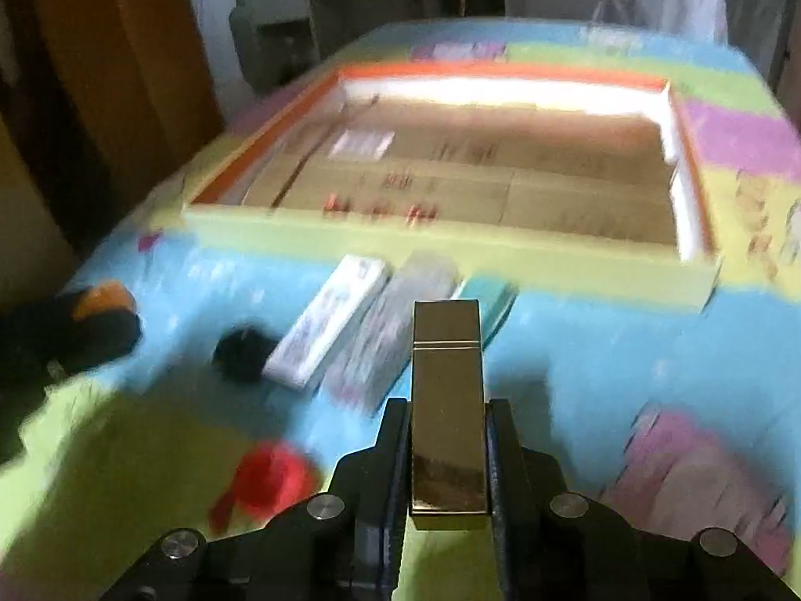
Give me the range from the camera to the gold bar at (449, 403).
About 11.3 cm from the camera.
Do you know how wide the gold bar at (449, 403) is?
Roughly 1.7 cm.
